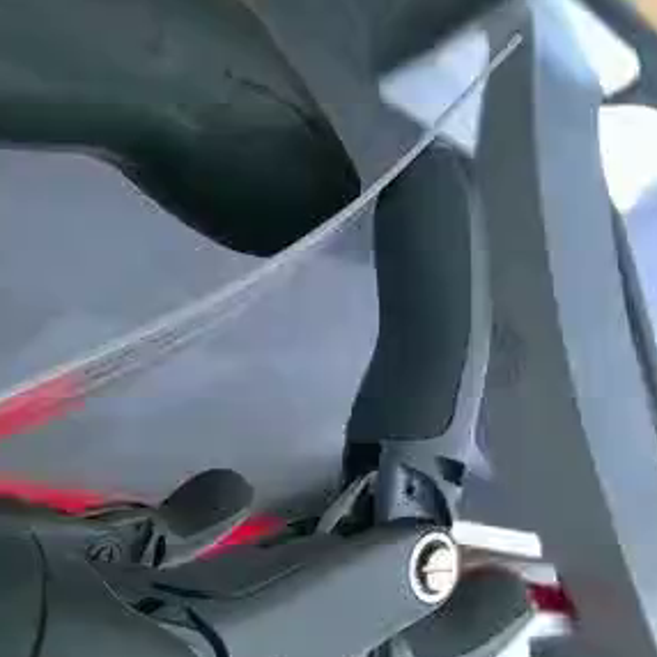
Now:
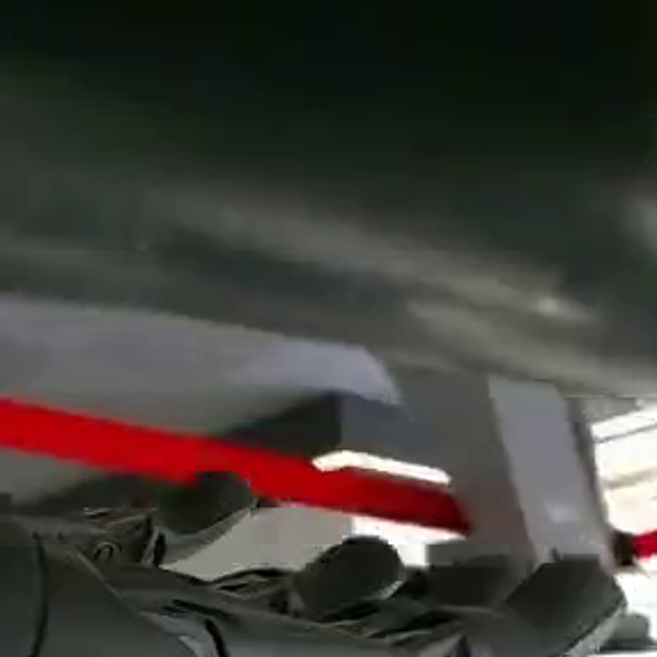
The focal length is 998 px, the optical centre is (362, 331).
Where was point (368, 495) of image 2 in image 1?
hidden
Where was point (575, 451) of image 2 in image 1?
out of view
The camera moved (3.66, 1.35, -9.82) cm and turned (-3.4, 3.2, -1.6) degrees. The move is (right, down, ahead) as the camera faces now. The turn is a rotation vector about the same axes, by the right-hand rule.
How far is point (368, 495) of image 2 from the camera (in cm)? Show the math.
Same point in image 1: hidden, so can't triangulate
Depth by eye ≈ 119.2 cm
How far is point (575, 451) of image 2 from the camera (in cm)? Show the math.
Same point in image 1: out of view, so can't triangulate
Depth by eye ≈ 147.1 cm
